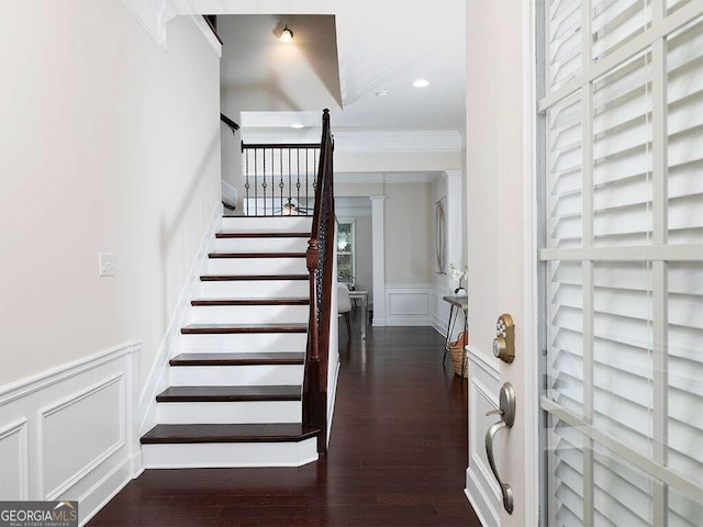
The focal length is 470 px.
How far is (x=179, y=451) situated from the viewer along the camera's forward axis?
261 centimetres

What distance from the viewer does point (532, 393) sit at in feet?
2.73

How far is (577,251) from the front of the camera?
2.41ft

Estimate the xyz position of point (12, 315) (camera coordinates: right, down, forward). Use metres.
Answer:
(-1.19, 0.18, 1.64)

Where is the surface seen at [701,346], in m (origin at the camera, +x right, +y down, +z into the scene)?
(0.40, 0.09, 0.53)

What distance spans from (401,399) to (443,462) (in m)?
1.22

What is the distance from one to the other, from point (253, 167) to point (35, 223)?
5666mm

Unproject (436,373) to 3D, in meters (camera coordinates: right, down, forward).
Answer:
(0.86, 1.11, 4.71)

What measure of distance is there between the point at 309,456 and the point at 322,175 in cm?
191

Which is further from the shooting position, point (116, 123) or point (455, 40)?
point (455, 40)

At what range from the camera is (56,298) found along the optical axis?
6.19ft

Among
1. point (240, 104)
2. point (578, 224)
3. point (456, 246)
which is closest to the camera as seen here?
point (578, 224)

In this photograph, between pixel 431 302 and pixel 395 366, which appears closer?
pixel 395 366

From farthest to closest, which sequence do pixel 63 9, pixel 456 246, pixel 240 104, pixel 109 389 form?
1. pixel 456 246
2. pixel 240 104
3. pixel 109 389
4. pixel 63 9

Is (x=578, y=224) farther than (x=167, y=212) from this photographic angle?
No

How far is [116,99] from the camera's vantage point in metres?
2.41

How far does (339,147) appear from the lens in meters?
6.41

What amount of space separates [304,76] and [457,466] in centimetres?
445

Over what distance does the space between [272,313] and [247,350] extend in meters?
0.39

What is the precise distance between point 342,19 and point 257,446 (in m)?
2.83

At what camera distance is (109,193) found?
7.59ft

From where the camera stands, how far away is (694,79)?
1.76 feet

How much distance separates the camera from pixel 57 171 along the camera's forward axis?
6.23 ft
